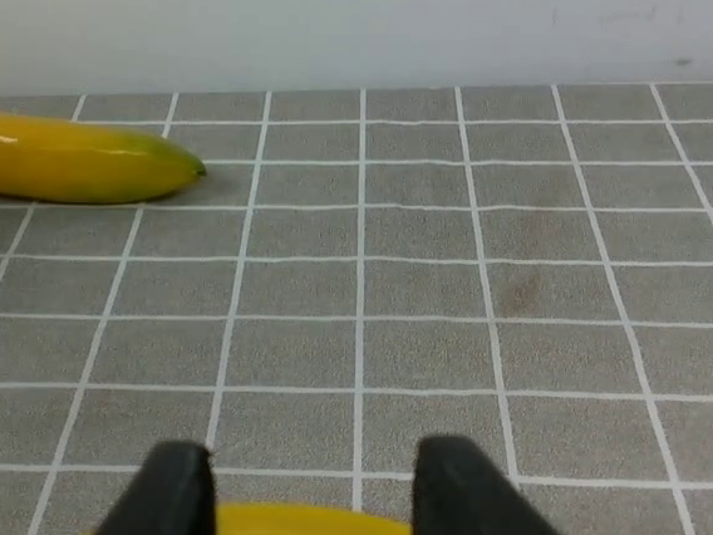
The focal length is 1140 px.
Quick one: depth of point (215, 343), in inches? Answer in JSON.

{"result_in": 16.2}

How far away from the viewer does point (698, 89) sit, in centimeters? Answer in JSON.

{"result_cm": 57.4}

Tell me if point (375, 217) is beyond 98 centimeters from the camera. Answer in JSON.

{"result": false}

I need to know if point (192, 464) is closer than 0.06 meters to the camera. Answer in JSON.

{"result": false}

